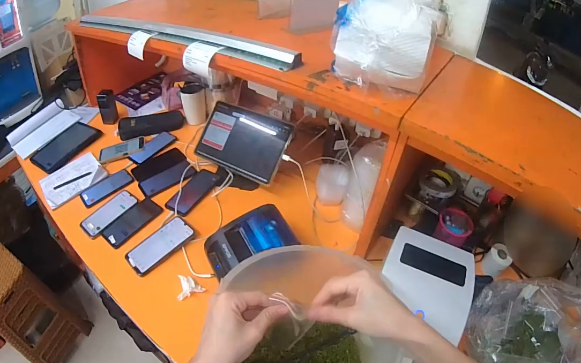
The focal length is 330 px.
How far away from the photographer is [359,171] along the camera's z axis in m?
0.668

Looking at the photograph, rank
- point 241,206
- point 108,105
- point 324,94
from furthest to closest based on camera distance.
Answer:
point 108,105 → point 241,206 → point 324,94

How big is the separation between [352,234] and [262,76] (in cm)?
44.8

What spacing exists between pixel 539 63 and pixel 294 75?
17.588 ft

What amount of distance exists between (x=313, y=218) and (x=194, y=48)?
0.495 meters

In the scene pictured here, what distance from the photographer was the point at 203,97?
1095 mm

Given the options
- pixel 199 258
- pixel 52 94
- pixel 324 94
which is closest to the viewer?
pixel 324 94

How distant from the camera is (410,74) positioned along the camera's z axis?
0.452 meters

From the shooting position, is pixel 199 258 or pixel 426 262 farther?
pixel 199 258

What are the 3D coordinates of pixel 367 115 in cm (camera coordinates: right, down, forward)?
(11.3, -9.9, 47.3)

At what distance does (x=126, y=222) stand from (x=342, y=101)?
0.609 meters

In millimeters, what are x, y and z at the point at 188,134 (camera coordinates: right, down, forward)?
(-344, -163, 1080)

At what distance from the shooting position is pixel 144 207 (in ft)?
2.650

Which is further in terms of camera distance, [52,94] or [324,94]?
[52,94]

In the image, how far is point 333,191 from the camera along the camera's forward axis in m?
0.845

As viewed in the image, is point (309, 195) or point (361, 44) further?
point (309, 195)

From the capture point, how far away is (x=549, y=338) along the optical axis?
46.6 centimetres

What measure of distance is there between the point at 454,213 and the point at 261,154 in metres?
0.500

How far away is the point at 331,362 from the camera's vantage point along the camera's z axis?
1.608 ft

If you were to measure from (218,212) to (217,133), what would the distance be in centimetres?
23.1

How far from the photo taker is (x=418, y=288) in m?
0.504

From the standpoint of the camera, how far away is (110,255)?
683 mm

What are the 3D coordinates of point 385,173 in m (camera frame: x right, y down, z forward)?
(0.162, -0.016, 0.546)
